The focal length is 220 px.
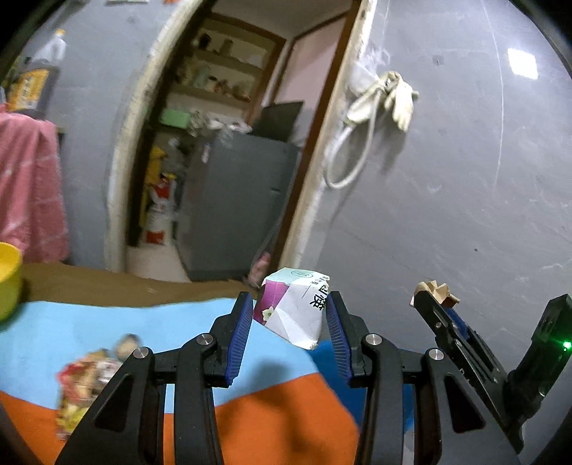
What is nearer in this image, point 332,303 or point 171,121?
point 332,303

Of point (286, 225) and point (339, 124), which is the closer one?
point (339, 124)

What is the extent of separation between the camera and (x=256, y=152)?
1054 millimetres

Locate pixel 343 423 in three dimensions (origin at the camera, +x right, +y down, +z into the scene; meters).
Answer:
(0.057, 0.185, 0.159)

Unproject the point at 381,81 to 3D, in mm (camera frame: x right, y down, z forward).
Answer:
(360, -608, 615)

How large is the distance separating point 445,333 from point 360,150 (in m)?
0.846

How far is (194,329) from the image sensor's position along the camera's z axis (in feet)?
0.780

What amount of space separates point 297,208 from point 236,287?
624mm

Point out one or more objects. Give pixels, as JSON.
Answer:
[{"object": "yellow bowl", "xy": [9, 279]}]

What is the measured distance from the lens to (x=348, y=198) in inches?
34.49

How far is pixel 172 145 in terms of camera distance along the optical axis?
131.4 centimetres

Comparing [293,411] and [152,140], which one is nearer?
[293,411]

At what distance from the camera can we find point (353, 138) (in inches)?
32.45

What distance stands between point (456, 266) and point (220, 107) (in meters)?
2.020

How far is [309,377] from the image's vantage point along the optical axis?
20.3cm

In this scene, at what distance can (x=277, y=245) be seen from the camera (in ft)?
3.339

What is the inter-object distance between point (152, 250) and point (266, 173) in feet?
3.119

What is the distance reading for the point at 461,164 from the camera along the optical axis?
481 mm
